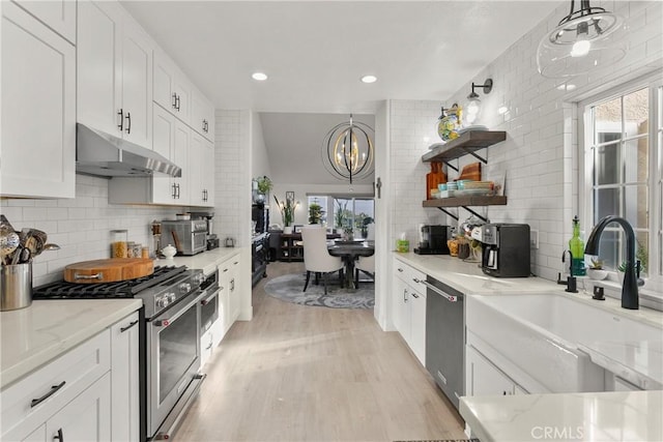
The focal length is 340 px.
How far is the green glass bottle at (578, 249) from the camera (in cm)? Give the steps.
Edges: (575, 216), (579, 276)
True size ≈ 33.2 cm
Size in pixels = √((579 - 575)² + (276 - 216)²) = 60 px
Depth = focal length · true size / size in pixels = 340 · 33.2 / 60 = 188.1 cm
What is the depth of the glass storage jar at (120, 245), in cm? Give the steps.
Edges: (118, 229), (118, 258)
True size ≈ 20.4 cm
Size in pixels = 258 - 229 = 29 px
Depth = focal length · true size / size in pixels = 340 · 20.4 / 29 = 239.2 cm
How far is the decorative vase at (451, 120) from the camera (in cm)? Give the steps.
Edges: (452, 104), (447, 141)
True size ≈ 33.8 cm
Size in pixels = √((452 - 447)² + (141 - 104)²) = 37 px
Depth = focal length · true size / size in pixels = 340 · 33.8 / 37 = 310.6 cm
